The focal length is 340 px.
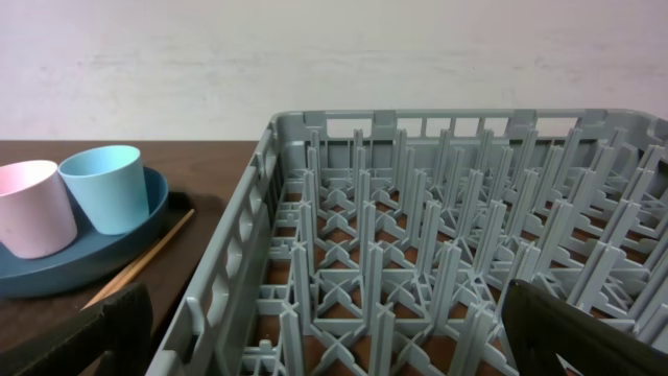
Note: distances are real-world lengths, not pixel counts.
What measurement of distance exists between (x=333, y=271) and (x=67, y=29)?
1.925 feet

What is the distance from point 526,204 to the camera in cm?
33.6

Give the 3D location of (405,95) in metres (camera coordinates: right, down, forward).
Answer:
(0.125, -0.153, 0.568)

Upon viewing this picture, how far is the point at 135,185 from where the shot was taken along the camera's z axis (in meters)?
0.352

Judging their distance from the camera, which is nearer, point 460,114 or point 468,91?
point 460,114

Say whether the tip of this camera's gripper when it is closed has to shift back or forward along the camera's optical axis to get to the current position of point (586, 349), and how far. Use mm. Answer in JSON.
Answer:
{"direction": "back", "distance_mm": 29}

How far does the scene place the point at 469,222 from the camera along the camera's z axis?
349 millimetres

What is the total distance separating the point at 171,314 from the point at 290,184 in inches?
8.60

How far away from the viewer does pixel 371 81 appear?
0.560 meters

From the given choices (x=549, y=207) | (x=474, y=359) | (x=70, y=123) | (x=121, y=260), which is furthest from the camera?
(x=70, y=123)

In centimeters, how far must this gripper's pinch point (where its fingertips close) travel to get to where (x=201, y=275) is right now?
12.6

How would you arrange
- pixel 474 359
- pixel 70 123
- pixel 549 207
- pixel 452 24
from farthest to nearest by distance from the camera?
pixel 70 123
pixel 452 24
pixel 549 207
pixel 474 359

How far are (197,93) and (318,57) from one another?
0.719ft

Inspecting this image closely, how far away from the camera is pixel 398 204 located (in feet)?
1.415

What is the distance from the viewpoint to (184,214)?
419 mm

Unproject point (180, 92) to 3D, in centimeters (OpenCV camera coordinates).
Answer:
(-26.1, -16.3, 58.4)

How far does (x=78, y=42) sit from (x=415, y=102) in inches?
22.29

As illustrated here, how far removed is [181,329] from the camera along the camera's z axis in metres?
0.168

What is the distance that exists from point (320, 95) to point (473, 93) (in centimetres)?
25.4

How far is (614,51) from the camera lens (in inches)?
20.38

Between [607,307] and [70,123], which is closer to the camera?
[607,307]

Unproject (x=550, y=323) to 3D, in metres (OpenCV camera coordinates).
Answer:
(0.049, 0.030, 0.075)

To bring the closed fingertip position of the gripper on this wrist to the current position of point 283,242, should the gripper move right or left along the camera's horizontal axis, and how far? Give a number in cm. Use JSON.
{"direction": "left", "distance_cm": 5.2}

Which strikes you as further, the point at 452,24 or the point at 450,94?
the point at 450,94

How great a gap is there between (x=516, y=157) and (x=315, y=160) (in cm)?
27.0

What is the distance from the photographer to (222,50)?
21.51 inches

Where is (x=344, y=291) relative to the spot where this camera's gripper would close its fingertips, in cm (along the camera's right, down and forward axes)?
(1.3, 5.9, 20.8)
